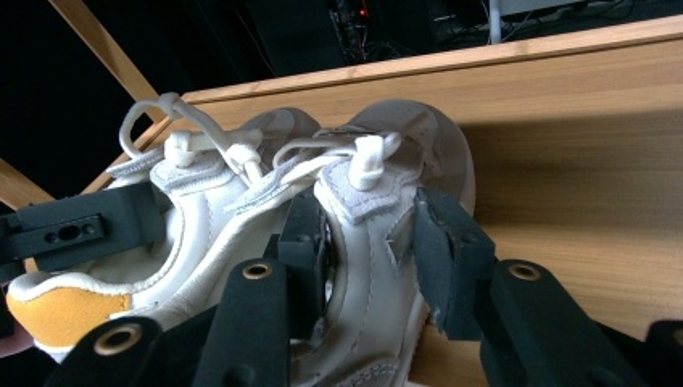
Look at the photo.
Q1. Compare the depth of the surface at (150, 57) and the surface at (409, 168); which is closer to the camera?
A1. Should be the surface at (409, 168).

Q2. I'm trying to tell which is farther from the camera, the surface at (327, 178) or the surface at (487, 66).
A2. It would be the surface at (487, 66).

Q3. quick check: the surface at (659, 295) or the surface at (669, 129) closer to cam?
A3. The surface at (659, 295) is in front.

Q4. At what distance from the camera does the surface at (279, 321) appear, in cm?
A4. Its depth is about 5.9 cm.

